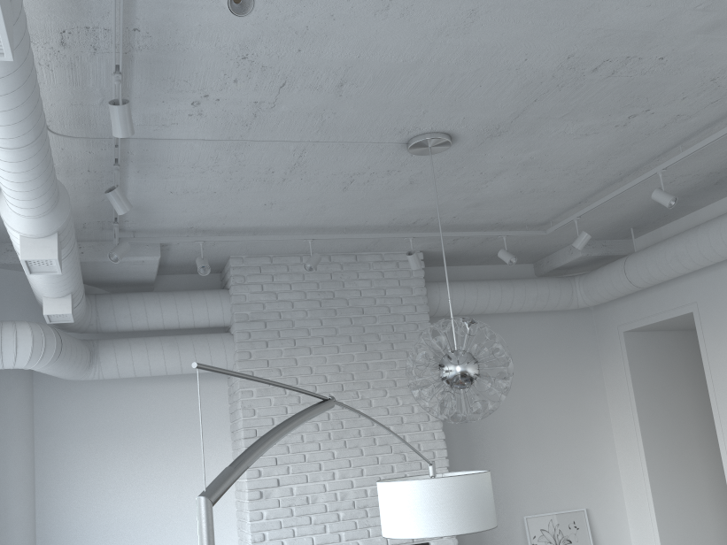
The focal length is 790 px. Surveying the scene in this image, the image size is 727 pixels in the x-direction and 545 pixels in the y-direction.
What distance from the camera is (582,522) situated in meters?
7.20

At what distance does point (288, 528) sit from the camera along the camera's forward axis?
5.87 metres

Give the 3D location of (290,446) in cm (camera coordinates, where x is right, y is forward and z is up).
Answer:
(-57, 602, -134)

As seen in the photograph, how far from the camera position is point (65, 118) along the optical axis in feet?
11.9

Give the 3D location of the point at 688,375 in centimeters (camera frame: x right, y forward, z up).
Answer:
(306, 750, -98)

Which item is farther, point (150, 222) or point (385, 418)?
point (385, 418)

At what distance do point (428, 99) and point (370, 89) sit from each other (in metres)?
0.33

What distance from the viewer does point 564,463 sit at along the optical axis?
733 cm

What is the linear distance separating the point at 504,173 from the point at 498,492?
3309 millimetres

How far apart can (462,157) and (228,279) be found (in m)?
2.50

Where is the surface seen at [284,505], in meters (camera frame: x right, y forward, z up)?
(-0.60, 5.89, -1.77)

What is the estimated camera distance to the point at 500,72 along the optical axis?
12.0 ft

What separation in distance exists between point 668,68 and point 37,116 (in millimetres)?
2859

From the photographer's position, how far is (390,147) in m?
4.40

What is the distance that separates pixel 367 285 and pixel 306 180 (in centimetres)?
193

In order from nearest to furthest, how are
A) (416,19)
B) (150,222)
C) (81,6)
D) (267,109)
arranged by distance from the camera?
(81,6)
(416,19)
(267,109)
(150,222)

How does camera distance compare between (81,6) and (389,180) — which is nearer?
(81,6)

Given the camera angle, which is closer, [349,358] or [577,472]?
[349,358]

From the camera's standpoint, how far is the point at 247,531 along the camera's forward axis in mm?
5834

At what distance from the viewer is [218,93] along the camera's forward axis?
11.6ft

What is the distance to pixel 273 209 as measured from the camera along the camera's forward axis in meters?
5.24

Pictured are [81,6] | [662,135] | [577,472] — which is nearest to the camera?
[81,6]

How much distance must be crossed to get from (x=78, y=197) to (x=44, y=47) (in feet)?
5.69
